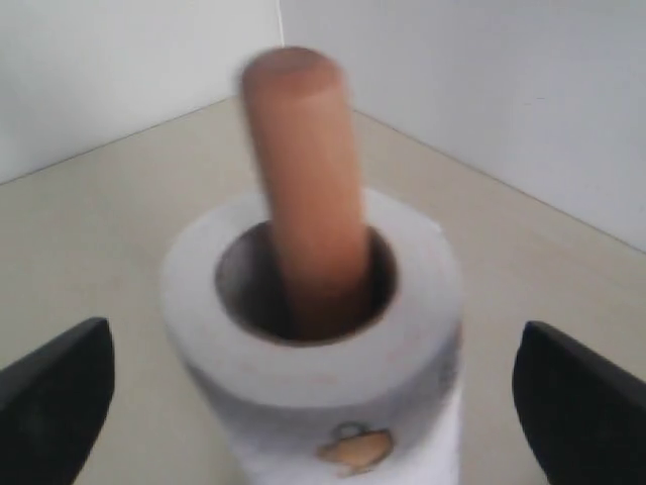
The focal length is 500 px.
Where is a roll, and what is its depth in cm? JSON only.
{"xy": [359, 404], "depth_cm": 9.2}
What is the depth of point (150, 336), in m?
0.454
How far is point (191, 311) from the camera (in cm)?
11.2
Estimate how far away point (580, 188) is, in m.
0.517
